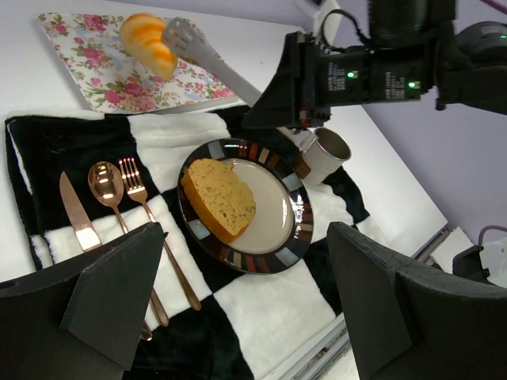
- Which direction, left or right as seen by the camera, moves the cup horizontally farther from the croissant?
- Right.
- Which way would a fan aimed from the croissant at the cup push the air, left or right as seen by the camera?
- Right.
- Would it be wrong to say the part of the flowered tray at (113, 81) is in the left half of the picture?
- No.
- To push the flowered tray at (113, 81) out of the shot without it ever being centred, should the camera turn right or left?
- Right.
